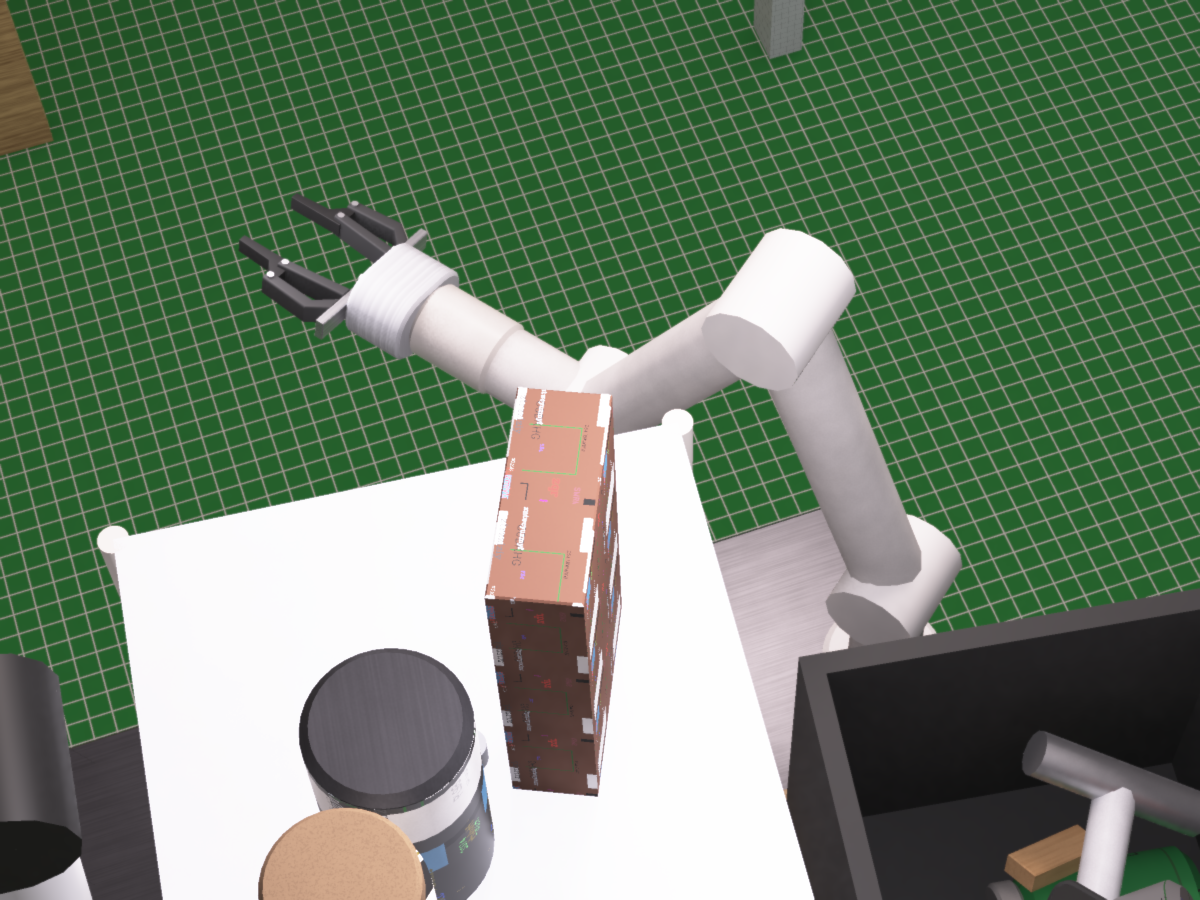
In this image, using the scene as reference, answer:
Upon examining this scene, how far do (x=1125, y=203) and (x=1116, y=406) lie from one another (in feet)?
0.95

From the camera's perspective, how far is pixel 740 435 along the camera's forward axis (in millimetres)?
2806

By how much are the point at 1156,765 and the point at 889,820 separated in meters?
0.17

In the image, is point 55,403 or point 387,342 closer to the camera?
point 387,342

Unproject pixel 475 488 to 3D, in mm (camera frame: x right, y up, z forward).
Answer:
(-56, -17, 1112)

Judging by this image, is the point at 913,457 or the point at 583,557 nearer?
the point at 583,557

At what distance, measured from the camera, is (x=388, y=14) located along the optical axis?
315.0cm

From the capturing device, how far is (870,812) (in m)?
1.55

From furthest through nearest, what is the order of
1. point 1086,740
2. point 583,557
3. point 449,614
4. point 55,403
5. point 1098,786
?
point 55,403 > point 1086,740 > point 1098,786 > point 449,614 > point 583,557

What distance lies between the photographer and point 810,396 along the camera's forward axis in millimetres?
1343

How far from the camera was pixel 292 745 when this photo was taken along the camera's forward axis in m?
1.05

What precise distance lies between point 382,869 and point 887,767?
68.2 cm

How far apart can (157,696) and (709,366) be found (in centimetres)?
42.0

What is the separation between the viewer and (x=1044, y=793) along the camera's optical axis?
1555 millimetres

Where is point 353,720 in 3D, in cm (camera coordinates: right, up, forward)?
(-9.2, -10.1, 91.9)

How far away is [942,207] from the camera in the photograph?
296.5cm

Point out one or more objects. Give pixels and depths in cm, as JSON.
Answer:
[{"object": "block", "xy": [1047, 859], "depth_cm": 144.3}, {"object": "can", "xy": [404, 758], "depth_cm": 91.0}]

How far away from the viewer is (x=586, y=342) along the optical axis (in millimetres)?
2879
